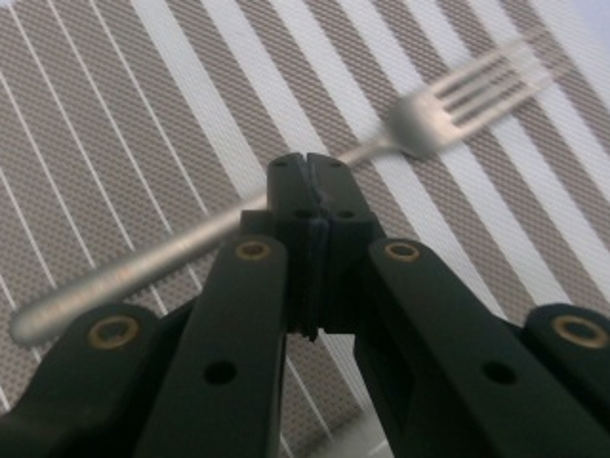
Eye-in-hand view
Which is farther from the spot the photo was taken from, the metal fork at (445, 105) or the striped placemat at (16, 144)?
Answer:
the metal fork
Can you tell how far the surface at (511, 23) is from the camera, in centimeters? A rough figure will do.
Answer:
16 centimeters
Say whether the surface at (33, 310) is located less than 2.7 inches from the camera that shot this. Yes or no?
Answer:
no
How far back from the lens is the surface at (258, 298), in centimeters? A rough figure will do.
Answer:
7 centimeters
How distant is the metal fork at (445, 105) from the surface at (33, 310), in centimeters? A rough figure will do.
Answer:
15 centimeters
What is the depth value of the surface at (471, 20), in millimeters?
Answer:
159 millimeters
